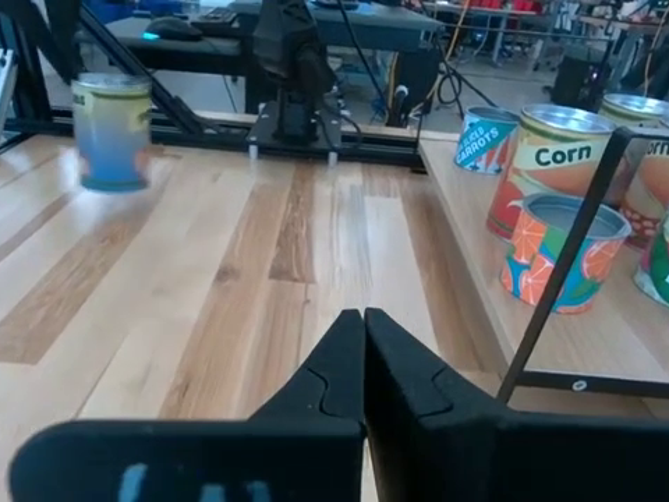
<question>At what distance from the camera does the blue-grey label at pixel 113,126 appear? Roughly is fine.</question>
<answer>About 18 inches.</answer>
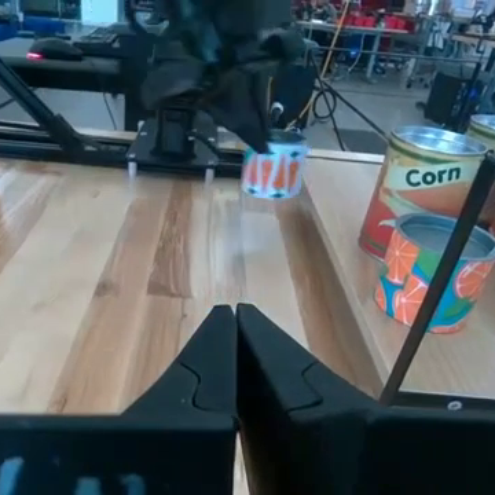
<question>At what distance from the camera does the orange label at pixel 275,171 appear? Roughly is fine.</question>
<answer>About 19 inches.</answer>
